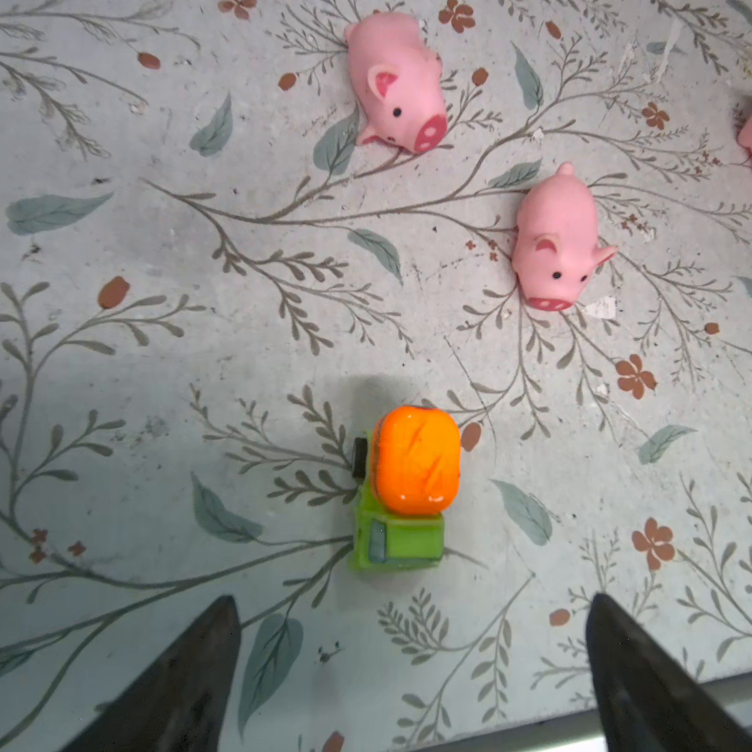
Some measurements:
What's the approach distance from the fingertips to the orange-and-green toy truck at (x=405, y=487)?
~0.031 meters
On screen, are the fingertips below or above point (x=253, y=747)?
above
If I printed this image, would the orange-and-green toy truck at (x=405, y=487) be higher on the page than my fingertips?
yes
